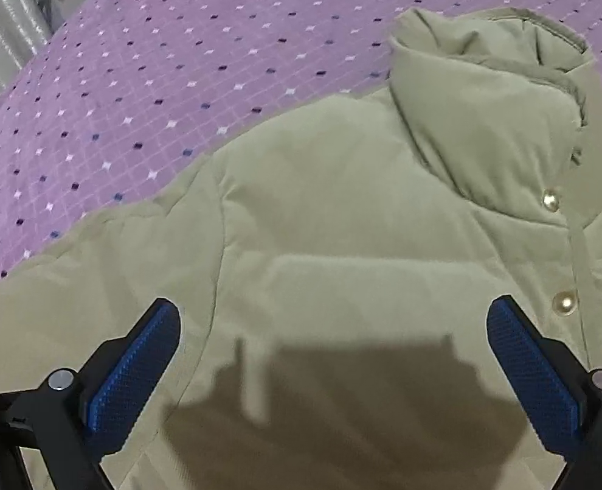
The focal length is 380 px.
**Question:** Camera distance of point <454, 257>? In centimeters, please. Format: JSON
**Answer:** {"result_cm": 22.1}

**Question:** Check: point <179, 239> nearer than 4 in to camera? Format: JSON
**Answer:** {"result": false}

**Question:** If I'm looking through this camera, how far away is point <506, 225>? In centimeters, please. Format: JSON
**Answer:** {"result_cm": 22.3}

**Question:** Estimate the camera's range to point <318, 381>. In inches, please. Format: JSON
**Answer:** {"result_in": 7.5}

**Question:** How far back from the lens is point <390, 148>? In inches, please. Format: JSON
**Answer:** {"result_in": 9.8}

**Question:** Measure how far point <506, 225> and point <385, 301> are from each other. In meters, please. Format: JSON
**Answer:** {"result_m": 0.099}

